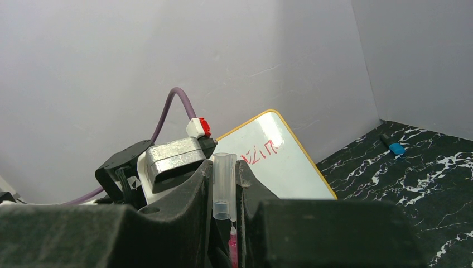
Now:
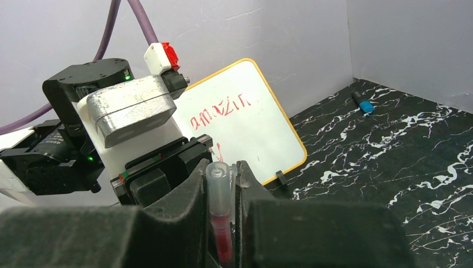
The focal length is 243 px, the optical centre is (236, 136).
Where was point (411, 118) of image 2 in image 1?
[449, 159]
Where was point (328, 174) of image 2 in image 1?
hidden
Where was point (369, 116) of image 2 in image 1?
[401, 159]
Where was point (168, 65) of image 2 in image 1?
[202, 132]
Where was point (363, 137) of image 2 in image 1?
[397, 181]
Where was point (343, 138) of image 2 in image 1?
[376, 183]
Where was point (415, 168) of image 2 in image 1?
[461, 215]
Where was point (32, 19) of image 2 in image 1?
[89, 90]
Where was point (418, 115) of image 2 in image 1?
[455, 156]
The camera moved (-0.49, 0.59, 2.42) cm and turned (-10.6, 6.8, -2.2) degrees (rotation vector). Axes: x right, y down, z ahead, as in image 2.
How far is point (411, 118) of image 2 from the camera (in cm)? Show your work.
In image 1: (449, 159)
Lens distortion: small
Corrected for the turn = (449, 159) rotated by (10.6, -6.8, 2.2) degrees = (402, 121)
Shift in x = 402 - 411 = -9 px, too small to triangulate
Depth by eye ~ 57.9 cm
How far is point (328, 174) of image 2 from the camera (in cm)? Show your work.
In image 1: hidden, so can't triangulate
Depth by eye ~ 53.3 cm
